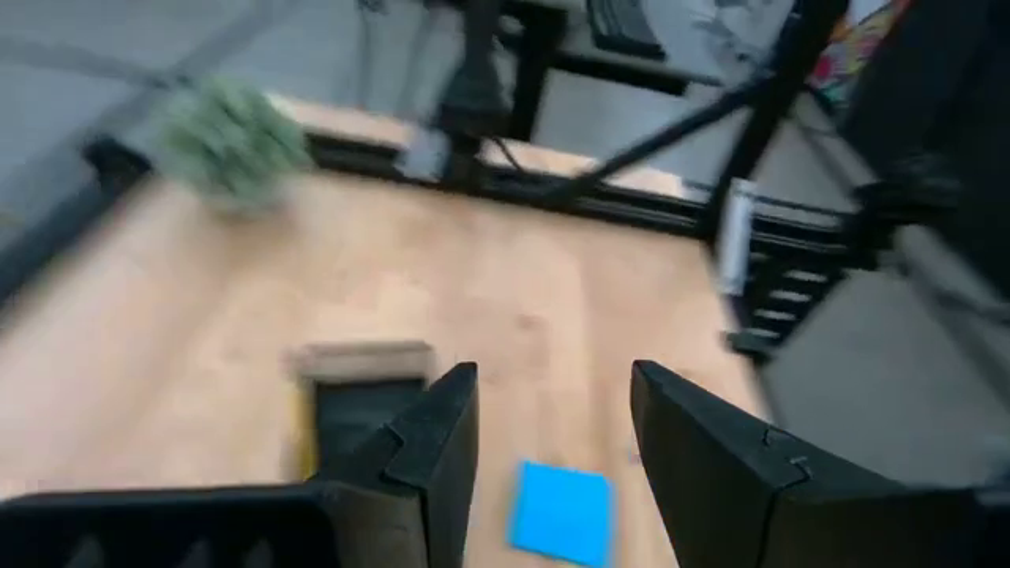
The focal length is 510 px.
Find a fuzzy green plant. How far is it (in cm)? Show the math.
Location: (237, 142)
Opposite edges: (194, 188), (267, 101)
Span in the image = √((267 - 194)² + (188 - 101)²) = 114 px
True span ≈ 11.8 cm
Distance from the camera = focal length · true span / span in the image = 510 · 11.8 / 114 = 52.8 cm
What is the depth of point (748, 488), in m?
0.064
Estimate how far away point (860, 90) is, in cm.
312.3
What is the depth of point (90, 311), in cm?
46.6
